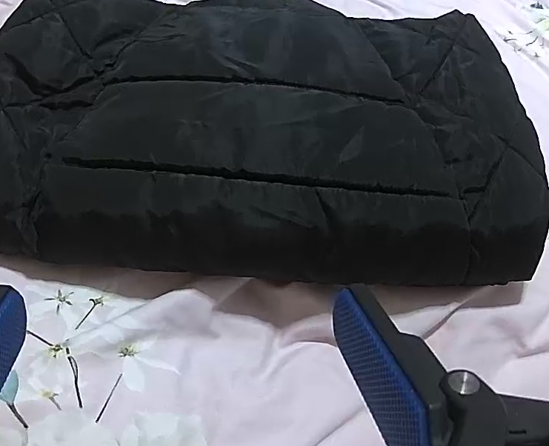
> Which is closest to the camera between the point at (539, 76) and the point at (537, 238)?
point at (537, 238)
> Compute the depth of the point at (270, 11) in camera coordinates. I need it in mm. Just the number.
382
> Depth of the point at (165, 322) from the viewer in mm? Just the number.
311
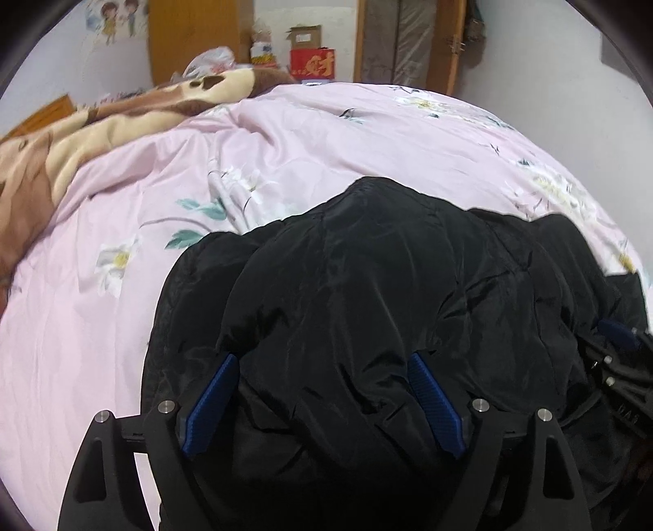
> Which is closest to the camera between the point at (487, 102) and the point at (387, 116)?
point at (387, 116)
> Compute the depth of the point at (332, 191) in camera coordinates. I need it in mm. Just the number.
273
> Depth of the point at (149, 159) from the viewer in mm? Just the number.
330
